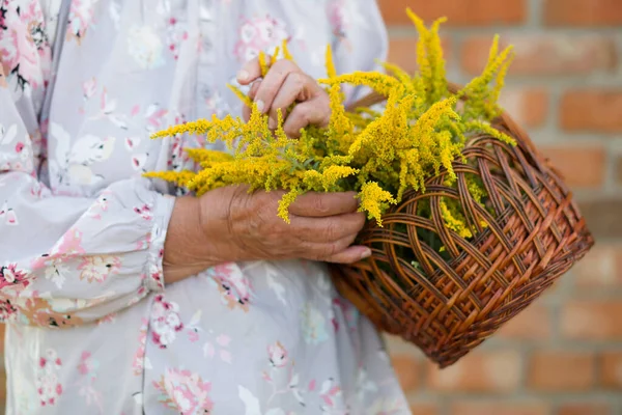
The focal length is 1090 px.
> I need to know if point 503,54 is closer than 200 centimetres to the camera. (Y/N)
Y
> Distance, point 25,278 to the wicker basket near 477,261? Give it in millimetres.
448 millimetres
